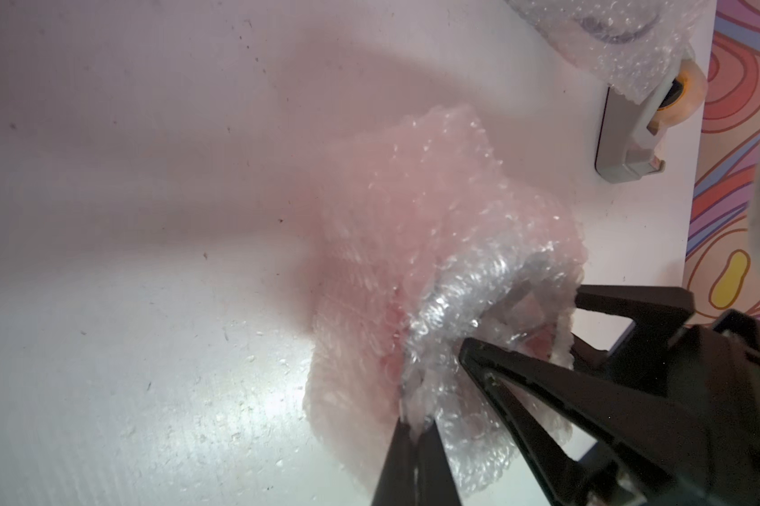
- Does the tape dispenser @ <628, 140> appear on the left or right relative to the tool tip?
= right
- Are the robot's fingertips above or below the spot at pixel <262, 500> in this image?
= above
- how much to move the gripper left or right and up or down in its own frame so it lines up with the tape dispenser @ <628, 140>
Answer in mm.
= right 201; up 59
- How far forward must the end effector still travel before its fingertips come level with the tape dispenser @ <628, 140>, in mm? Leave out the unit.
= 233
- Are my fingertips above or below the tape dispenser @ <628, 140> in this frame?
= below
